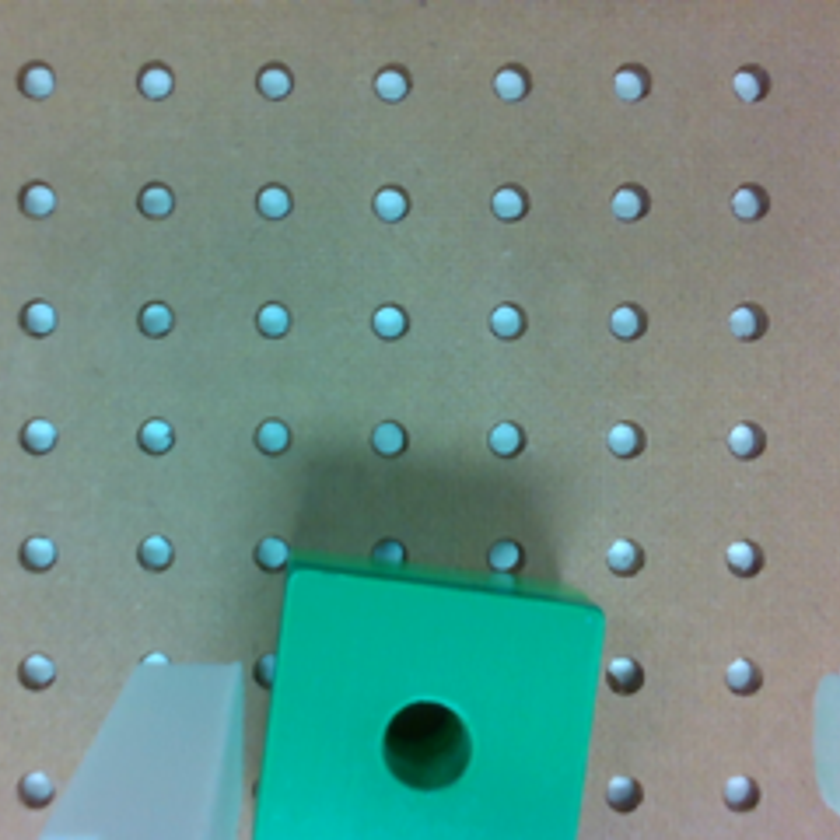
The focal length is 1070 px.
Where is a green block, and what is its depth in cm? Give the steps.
Location: (435, 691)
Endpoints: (273, 694), (590, 729)
Size in the image = √((590 − 273)² + (729 − 694)²) = 319 px
Actual size ≈ 5.9 cm
Depth = focal length × actual size / size in the image = 1070 × 5.9 / 319 = 19.8 cm
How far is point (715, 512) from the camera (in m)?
0.231
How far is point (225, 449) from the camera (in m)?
0.230
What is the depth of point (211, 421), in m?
0.230
